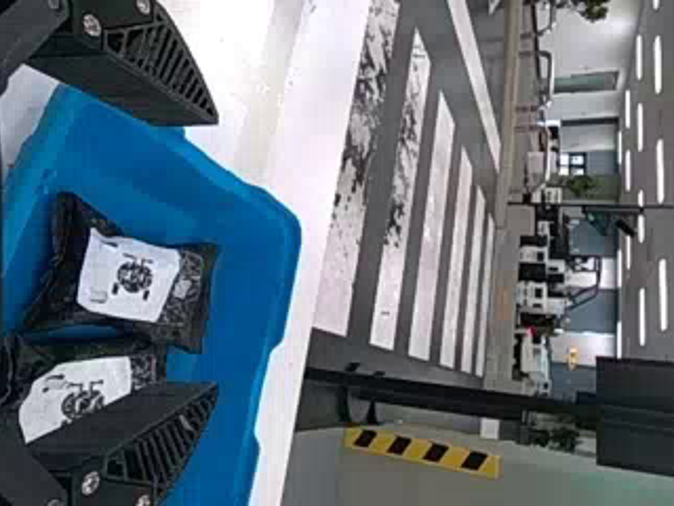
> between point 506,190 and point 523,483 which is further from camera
point 506,190
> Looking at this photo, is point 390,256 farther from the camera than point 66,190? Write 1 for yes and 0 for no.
1
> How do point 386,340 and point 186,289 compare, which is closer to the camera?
point 186,289
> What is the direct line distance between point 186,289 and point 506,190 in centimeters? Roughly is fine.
695 cm
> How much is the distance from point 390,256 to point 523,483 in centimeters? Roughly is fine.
146 cm
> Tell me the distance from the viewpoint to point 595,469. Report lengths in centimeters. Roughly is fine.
196 cm
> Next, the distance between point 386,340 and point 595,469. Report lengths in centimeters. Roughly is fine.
134 cm
